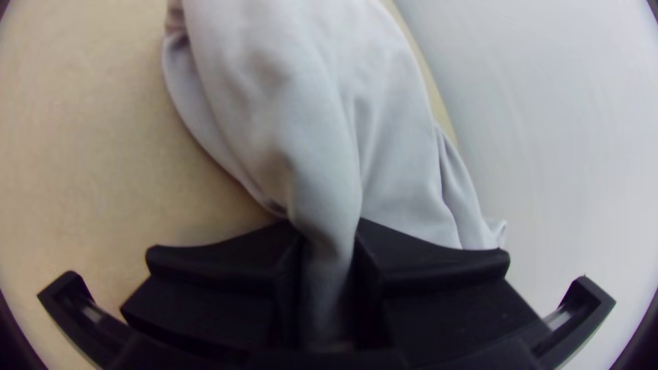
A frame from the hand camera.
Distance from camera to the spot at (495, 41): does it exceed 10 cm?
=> yes
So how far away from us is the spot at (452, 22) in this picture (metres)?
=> approx. 0.297 m
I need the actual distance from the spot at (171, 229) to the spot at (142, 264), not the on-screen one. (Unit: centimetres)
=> approx. 2.3 cm
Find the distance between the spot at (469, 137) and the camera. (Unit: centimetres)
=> approx. 32.2 cm
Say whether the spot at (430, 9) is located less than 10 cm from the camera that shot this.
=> no
